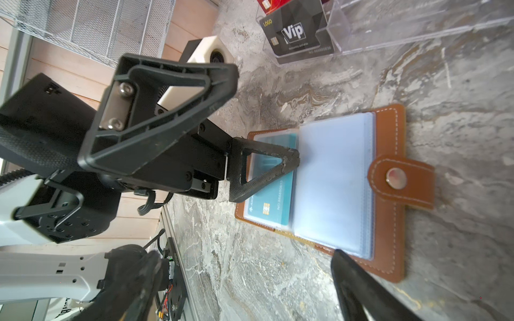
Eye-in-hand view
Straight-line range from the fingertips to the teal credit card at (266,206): 0.095 metres.
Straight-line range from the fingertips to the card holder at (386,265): 0.088 metres.
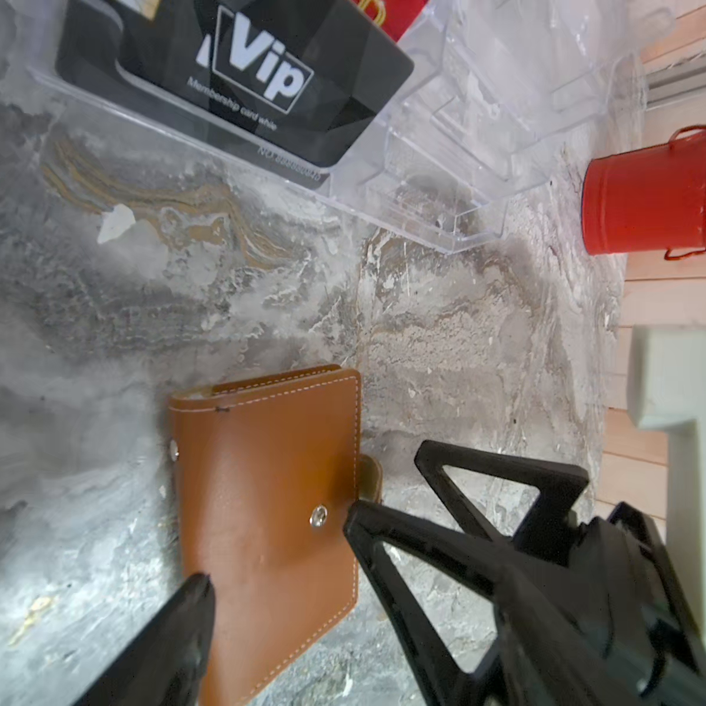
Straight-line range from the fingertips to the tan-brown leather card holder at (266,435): 0.060 metres.
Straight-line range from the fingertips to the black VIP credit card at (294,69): 0.134 metres.
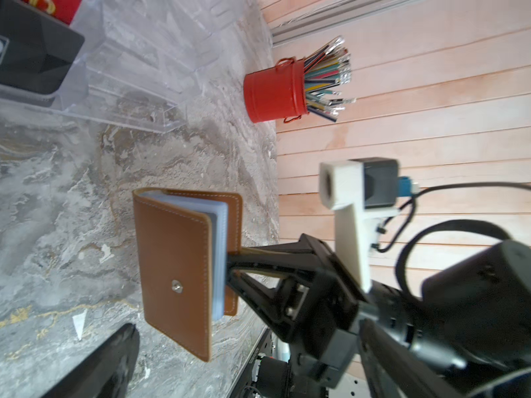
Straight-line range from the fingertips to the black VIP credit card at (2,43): 0.172 metres.
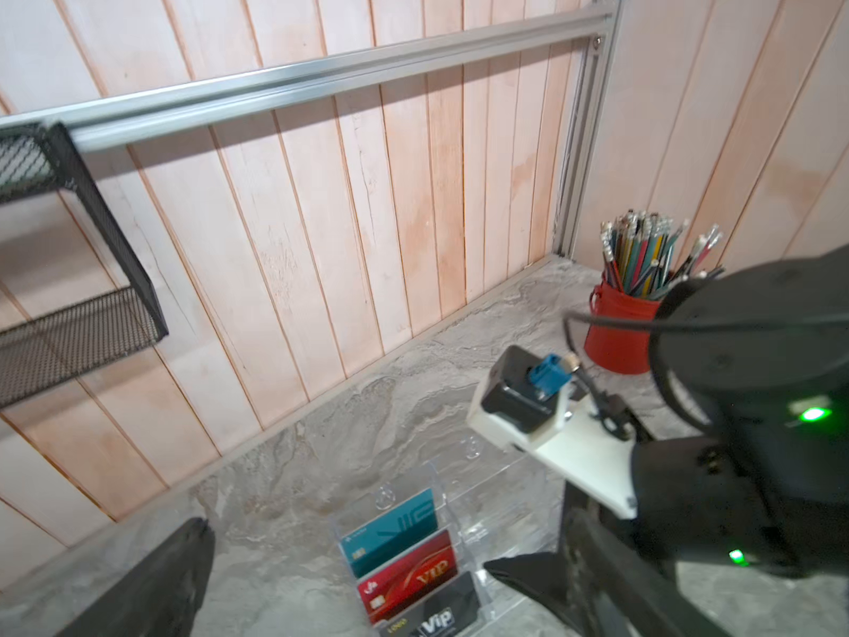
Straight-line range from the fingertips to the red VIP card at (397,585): 0.250 metres.
